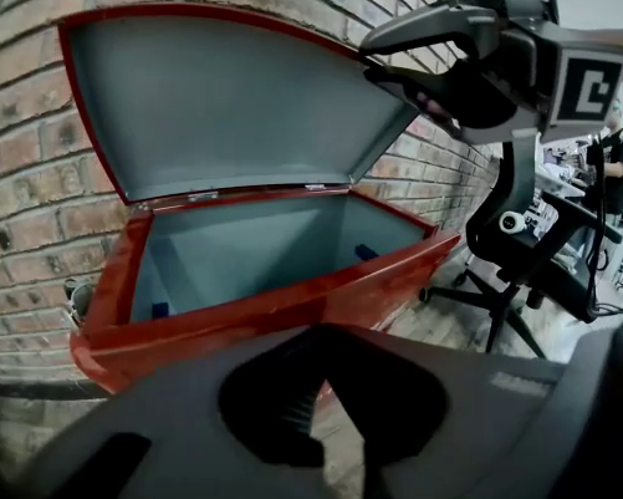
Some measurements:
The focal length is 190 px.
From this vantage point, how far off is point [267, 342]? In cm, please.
7.8 cm
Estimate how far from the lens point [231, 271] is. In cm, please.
30.2 cm
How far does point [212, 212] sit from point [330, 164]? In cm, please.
19.7 cm
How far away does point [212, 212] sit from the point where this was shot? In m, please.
0.233 m
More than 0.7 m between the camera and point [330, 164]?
no
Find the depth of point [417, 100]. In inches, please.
4.4 in
